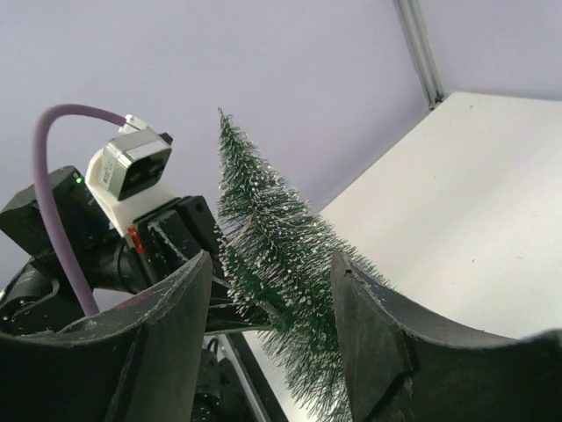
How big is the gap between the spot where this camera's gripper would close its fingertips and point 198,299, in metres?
0.040

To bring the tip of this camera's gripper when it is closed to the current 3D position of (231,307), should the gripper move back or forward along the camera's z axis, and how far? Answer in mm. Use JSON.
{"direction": "forward", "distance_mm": 104}

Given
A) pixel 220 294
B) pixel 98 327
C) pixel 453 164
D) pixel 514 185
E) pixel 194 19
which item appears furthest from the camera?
pixel 453 164

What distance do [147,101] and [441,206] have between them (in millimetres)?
541

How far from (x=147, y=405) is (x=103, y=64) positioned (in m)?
0.609

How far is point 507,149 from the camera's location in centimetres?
59.6

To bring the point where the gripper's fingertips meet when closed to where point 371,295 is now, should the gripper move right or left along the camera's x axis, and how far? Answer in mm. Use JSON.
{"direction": "right", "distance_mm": 29}

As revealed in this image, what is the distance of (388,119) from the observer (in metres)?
0.835

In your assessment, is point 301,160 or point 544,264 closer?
point 544,264

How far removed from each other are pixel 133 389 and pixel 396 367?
2.06 inches

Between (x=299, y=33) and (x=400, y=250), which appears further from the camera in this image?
(x=299, y=33)

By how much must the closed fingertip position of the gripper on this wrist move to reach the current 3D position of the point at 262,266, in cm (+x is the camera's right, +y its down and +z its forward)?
(-0.9, 1.4, 7.6)

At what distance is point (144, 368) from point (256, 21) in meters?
0.677

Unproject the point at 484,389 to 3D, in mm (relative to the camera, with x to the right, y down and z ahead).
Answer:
(28, 24, 46)

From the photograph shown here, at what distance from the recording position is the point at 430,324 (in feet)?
0.252

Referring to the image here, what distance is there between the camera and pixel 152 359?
7.6 centimetres

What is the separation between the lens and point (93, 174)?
23.0cm

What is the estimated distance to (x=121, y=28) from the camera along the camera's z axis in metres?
0.541

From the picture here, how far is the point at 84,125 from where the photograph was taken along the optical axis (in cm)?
56.5

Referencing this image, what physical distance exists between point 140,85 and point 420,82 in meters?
0.639

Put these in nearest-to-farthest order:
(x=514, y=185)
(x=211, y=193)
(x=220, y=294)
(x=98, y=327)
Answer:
(x=98, y=327) < (x=220, y=294) < (x=514, y=185) < (x=211, y=193)

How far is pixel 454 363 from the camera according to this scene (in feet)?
0.157

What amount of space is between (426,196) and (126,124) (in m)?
0.537

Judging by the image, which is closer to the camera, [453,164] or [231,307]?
[231,307]

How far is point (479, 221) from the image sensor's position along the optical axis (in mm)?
531

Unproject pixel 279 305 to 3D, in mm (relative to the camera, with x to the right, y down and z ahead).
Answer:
(-1, 60, 226)

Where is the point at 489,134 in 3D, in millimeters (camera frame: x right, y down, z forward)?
(395, -151, 645)
